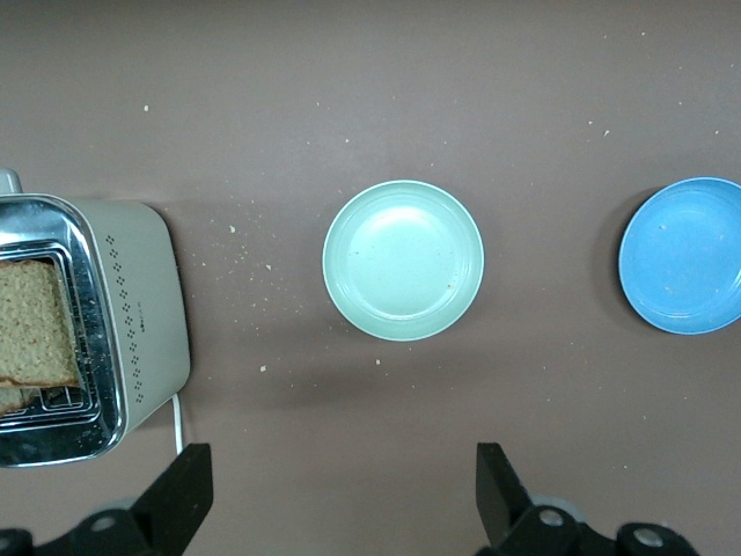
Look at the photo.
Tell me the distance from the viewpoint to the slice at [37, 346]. 38.5 cm.
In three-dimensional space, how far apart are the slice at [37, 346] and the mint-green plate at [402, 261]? 38.5 cm.
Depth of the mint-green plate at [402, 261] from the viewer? 56.9 cm.
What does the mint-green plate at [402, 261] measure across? 19.8 cm.
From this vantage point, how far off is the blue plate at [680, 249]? 56.8 cm.
